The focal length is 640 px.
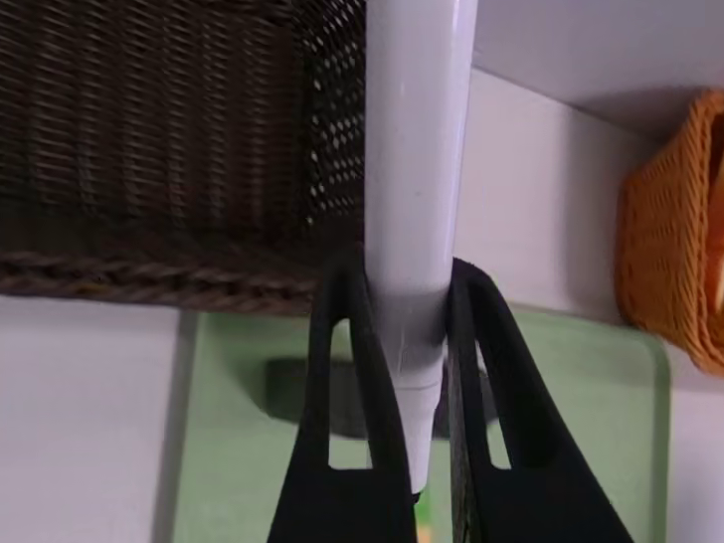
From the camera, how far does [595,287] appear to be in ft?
1.650

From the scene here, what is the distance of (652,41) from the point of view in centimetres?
40.2

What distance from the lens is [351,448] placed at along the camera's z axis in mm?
372

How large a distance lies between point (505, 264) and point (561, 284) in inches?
2.22

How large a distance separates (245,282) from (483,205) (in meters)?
0.245

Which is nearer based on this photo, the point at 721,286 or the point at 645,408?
the point at 721,286

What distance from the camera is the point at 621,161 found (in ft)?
1.742

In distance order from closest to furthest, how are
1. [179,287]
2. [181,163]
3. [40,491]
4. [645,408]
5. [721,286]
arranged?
[179,287]
[40,491]
[181,163]
[721,286]
[645,408]

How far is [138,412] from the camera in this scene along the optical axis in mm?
321

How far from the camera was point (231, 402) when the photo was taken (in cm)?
34.3

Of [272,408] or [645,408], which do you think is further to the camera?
[645,408]

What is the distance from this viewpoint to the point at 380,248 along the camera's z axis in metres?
0.114

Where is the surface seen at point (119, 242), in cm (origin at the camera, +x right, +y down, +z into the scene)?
(-10.1, -1.2, 26.6)

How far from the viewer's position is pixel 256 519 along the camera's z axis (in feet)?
1.124

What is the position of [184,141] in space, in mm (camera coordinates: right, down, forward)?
(-94, -68, 340)

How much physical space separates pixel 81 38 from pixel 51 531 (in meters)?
0.240

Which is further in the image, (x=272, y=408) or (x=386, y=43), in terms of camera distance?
(x=272, y=408)

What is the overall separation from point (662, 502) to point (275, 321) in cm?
35.5

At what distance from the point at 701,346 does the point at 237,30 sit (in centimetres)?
35.1

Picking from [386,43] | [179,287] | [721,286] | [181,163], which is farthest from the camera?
[721,286]

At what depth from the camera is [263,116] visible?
36.3cm

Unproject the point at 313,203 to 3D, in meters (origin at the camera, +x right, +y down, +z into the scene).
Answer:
(-0.027, -0.038, 0.358)

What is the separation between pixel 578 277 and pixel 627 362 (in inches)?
3.24
